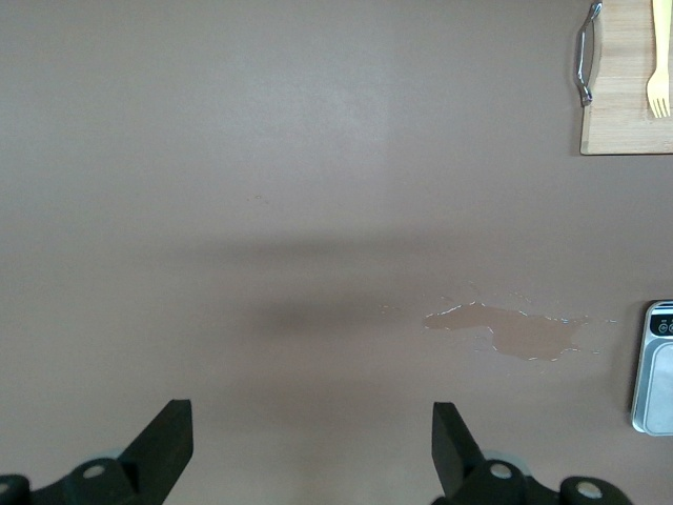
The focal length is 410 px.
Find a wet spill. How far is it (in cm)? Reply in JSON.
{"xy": [515, 329], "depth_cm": 57.4}
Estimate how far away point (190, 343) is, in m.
0.56
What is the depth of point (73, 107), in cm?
48.6
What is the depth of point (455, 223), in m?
0.54
